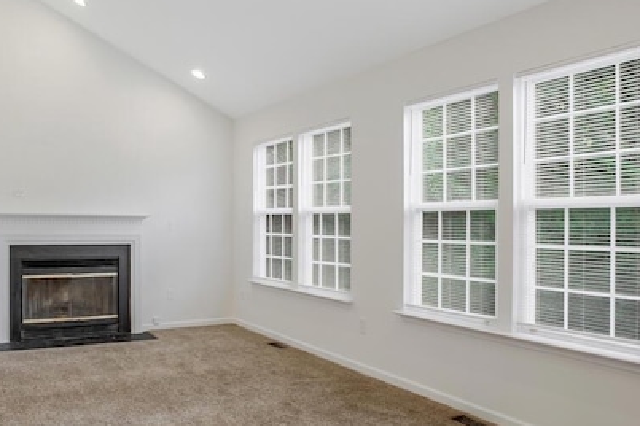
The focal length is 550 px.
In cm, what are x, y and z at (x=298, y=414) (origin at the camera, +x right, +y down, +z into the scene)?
(-14, 127, 344)

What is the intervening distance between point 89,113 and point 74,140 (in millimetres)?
347

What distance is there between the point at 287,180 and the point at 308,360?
1.87 m

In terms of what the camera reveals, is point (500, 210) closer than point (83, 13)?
Yes

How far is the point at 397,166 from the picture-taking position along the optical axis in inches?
163

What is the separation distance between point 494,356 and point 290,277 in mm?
2598

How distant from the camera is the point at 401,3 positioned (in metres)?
3.59

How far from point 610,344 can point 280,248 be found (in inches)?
135

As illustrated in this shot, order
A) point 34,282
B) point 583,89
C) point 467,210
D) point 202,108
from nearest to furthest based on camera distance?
point 583,89, point 467,210, point 34,282, point 202,108

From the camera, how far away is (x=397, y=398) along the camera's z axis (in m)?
3.81

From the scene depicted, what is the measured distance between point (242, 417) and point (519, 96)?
2539 millimetres

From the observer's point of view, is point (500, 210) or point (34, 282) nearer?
point (500, 210)

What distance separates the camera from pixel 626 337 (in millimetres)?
2917

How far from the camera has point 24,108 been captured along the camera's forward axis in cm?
542

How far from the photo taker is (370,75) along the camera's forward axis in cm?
444

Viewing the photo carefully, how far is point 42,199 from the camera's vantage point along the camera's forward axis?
548 centimetres

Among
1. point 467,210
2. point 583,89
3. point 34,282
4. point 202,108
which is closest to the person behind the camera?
point 583,89

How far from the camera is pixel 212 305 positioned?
645 cm

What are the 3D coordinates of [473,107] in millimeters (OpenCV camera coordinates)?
(972, -677, 3719)

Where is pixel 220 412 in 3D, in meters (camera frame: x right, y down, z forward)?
(-0.64, 1.27, 3.42)

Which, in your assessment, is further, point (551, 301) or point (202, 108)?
point (202, 108)

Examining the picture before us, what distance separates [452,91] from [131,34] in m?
3.37

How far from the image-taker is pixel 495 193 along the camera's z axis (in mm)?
3557
